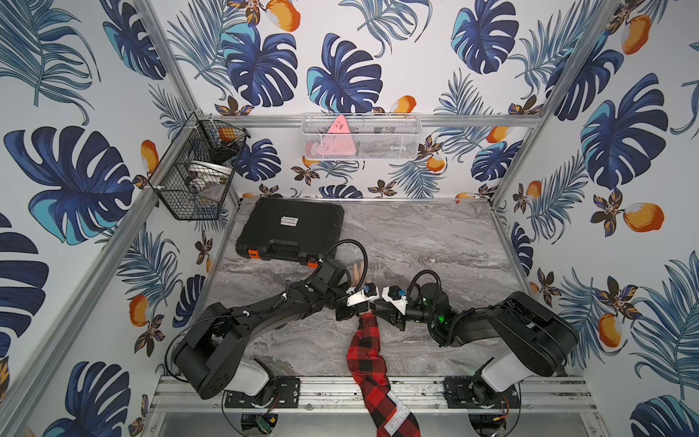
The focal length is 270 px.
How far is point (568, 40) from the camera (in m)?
0.78
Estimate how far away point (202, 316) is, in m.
0.46
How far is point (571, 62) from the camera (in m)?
0.81
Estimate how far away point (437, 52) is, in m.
0.80
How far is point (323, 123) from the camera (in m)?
0.94
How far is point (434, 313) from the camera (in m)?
0.71
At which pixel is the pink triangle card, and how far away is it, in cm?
(338, 141), 92.8 cm
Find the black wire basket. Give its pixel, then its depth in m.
(193, 179), 0.845 m
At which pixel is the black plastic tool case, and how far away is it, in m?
(300, 229), 1.067 m
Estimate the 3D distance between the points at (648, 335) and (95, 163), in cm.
126.7
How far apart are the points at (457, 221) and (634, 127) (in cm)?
60.2
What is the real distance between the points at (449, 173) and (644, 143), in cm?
60.0
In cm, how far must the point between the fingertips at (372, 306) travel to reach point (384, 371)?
18.2
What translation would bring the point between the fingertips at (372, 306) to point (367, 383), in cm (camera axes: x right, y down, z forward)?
-2.1, 18.9, -8.9
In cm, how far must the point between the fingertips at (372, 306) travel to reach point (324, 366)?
22.5
